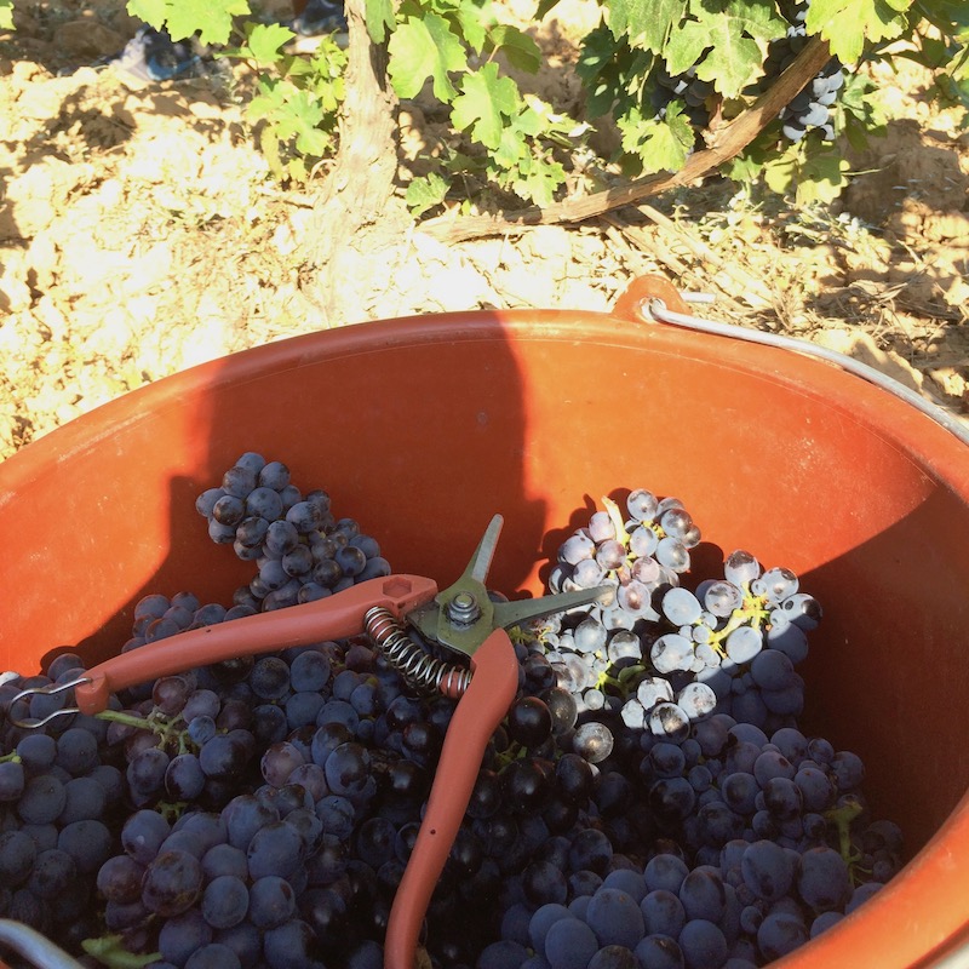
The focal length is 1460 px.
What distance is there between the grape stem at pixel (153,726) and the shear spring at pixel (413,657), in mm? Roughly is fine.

72

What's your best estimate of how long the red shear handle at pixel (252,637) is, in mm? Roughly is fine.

103

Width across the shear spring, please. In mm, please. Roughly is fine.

9

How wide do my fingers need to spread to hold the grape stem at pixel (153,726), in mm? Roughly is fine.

5

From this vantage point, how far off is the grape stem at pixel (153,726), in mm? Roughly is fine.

391

